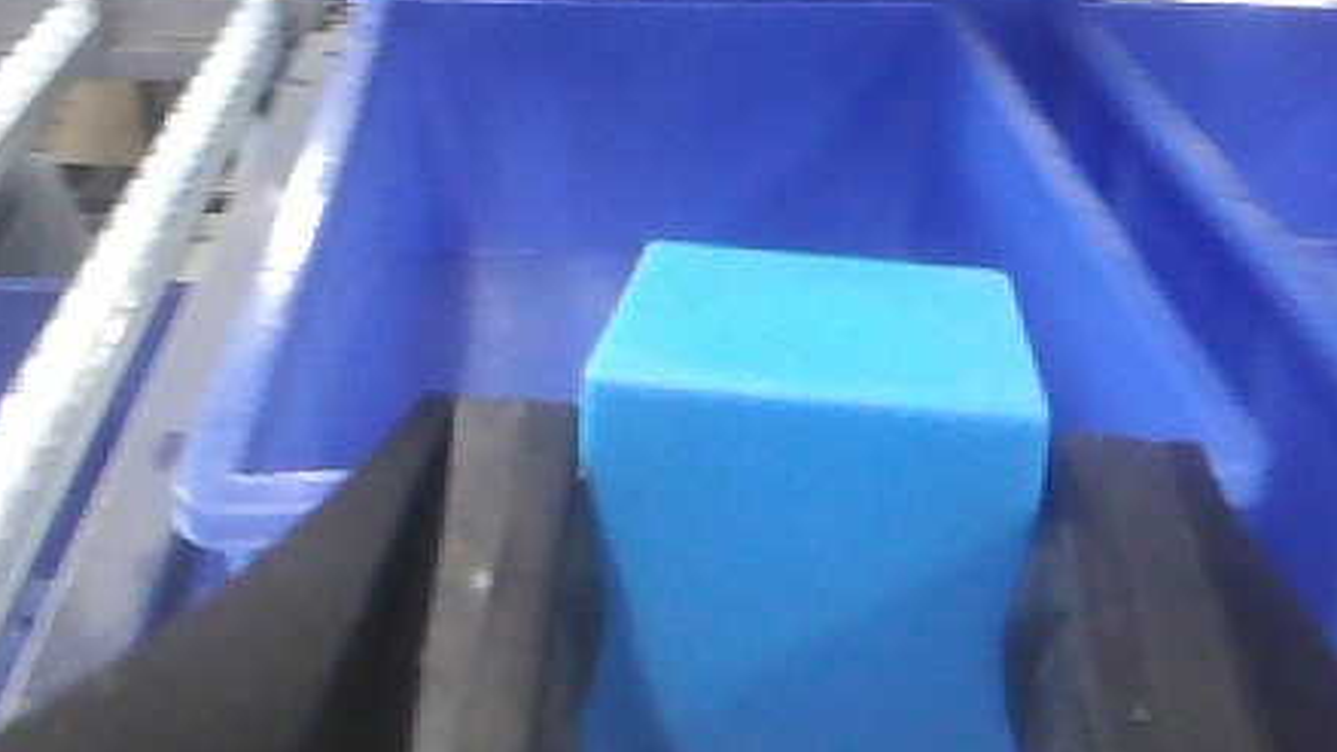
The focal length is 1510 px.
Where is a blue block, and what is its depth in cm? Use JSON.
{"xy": [814, 430], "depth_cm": 11.3}
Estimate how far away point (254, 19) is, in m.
1.290
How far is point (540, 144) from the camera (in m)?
0.907
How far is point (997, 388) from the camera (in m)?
0.116
